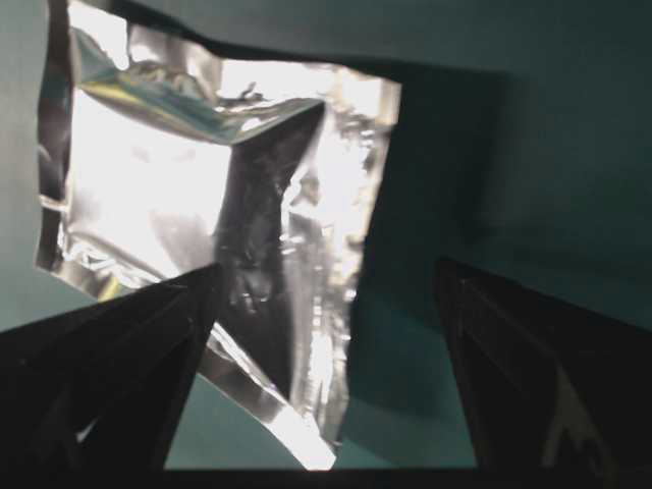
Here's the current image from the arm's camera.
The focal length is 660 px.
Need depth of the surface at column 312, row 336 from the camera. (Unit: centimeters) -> 20.4
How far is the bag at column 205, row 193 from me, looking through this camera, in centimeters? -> 22.6
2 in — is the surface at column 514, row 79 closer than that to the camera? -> No.
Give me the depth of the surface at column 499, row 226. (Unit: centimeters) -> 16.1
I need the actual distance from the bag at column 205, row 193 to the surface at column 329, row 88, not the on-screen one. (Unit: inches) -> 2.5
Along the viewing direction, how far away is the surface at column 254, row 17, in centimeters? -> 20.2
